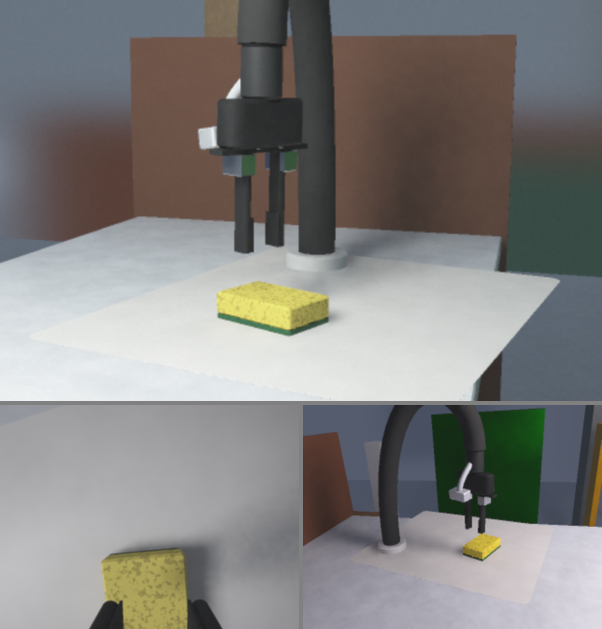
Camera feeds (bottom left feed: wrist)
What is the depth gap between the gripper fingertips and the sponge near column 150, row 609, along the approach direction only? ~2 in
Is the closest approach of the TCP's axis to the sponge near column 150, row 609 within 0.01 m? no
